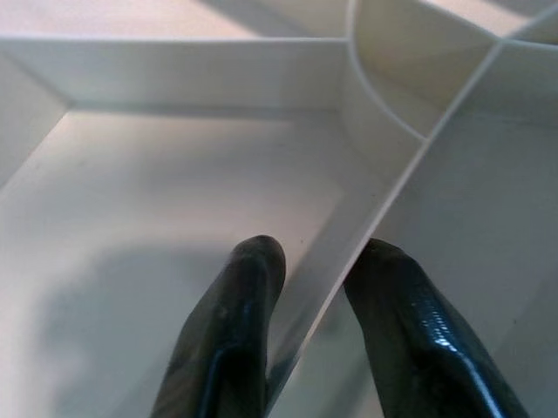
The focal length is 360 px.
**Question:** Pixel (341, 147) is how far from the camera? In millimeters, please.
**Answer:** That's 122 mm.

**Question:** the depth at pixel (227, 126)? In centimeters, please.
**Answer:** The depth is 13.5 cm.

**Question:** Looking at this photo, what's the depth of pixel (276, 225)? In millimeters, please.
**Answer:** Roughly 118 mm from the viewpoint.

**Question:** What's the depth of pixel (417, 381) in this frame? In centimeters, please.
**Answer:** I'd estimate 6.2 cm.

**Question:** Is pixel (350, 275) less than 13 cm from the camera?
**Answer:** Yes

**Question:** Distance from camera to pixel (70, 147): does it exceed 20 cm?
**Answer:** No

